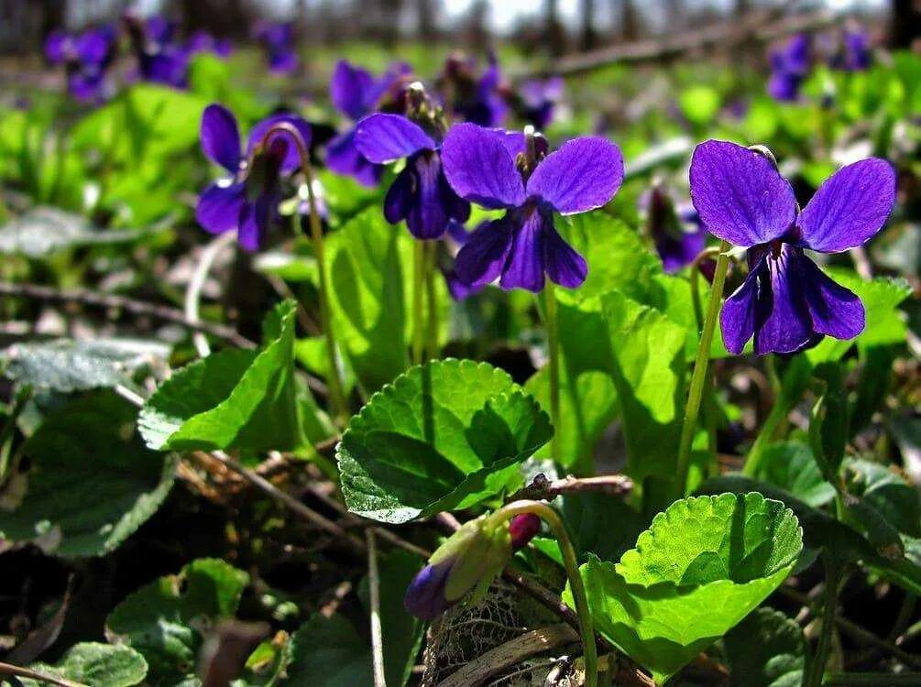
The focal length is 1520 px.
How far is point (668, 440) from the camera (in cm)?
17.3
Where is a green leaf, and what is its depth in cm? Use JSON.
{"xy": [692, 576], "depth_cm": 14.4}
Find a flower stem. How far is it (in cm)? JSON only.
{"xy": [321, 268], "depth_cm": 18.0}
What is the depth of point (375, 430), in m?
0.161
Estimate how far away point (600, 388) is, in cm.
18.3
